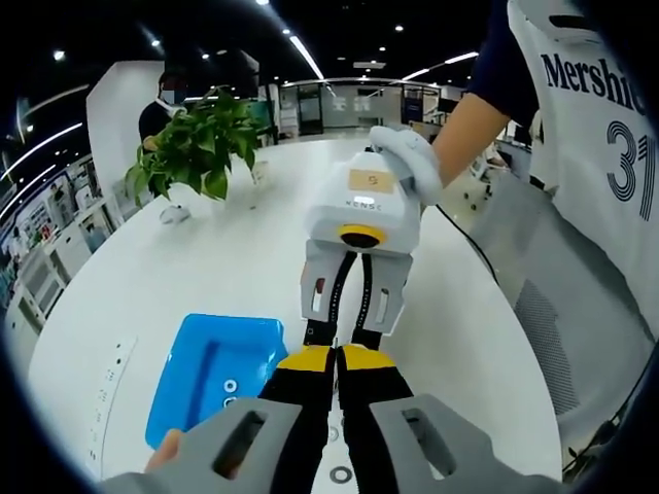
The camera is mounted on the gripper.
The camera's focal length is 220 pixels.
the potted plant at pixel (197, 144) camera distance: 345mm.
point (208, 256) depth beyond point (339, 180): 265mm.
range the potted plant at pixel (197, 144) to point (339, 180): 405mm.
